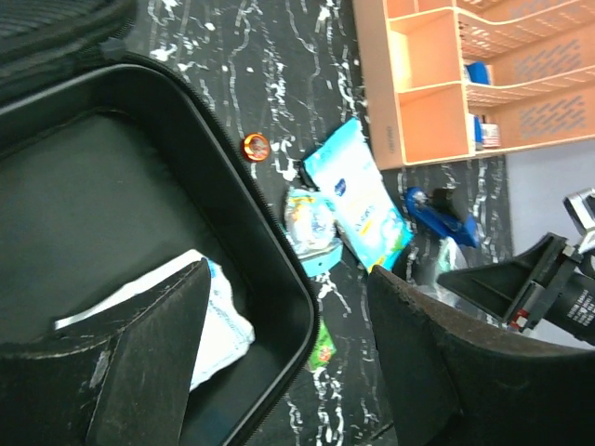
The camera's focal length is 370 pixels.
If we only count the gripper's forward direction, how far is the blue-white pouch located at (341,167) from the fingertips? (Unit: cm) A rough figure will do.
21
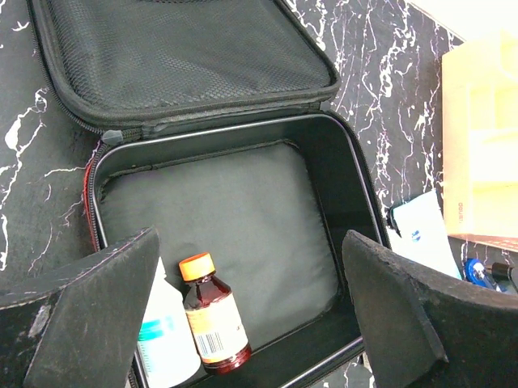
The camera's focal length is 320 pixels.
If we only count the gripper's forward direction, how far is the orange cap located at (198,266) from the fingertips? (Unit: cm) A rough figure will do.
5
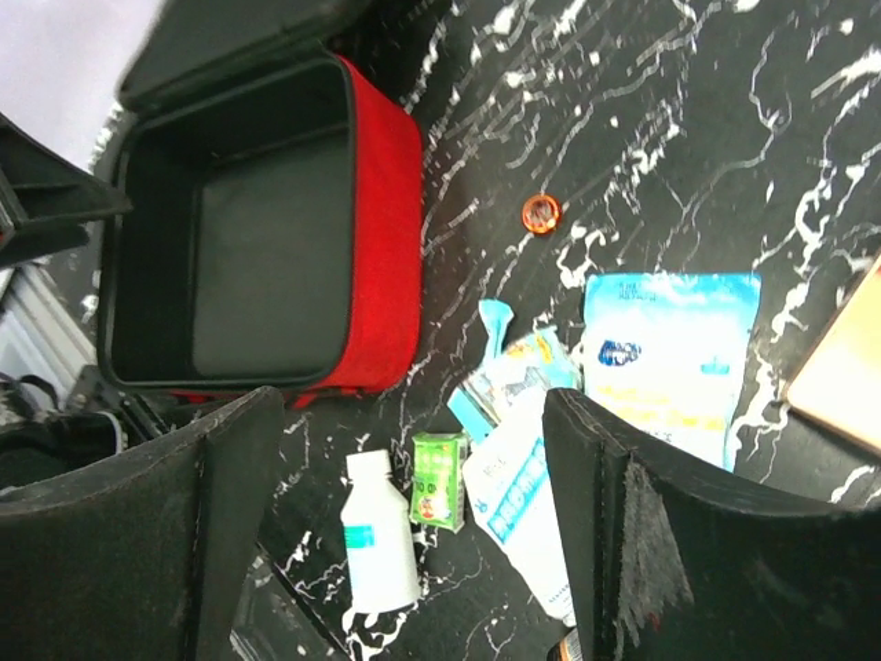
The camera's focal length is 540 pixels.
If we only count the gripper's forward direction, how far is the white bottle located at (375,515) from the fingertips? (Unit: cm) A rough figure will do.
5
